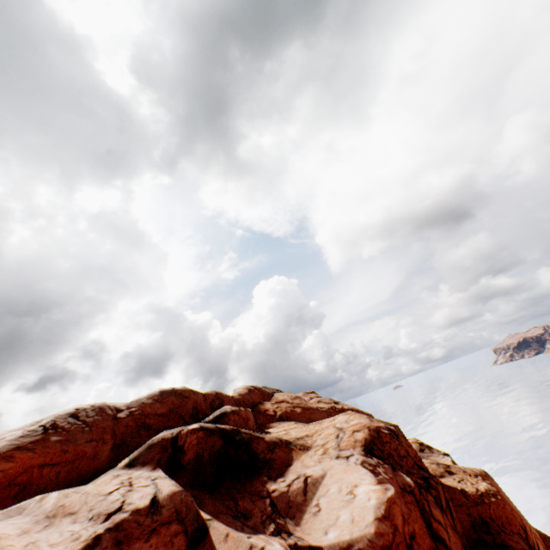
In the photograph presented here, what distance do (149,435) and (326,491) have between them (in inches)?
571

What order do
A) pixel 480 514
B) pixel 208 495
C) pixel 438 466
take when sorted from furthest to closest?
pixel 438 466
pixel 480 514
pixel 208 495

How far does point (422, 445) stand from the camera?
42719 millimetres

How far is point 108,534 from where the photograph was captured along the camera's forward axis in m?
11.3

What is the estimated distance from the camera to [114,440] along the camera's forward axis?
2056 centimetres

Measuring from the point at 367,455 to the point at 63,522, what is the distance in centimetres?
1670

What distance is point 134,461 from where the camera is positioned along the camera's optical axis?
58.1ft

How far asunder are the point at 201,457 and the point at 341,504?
9204 mm

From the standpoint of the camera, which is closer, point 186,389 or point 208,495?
point 208,495

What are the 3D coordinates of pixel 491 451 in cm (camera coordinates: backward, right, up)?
(-7012, 5511, -4503)

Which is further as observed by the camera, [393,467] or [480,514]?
[480,514]

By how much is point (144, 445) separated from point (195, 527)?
754cm

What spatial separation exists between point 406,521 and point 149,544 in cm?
1215

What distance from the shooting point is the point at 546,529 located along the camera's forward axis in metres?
39.0

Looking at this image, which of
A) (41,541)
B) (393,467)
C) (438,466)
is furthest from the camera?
(438,466)

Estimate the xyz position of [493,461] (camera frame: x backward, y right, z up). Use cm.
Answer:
(-6431, 5115, -4371)

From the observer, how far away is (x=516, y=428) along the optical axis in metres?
77.9

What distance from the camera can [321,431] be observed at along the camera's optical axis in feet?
76.3

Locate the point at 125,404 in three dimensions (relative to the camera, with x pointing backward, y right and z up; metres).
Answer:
(-24.00, -13.09, -11.29)

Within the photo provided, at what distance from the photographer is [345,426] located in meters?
22.5

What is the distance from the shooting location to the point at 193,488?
643 inches

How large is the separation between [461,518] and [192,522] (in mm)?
19806

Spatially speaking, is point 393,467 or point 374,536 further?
point 393,467
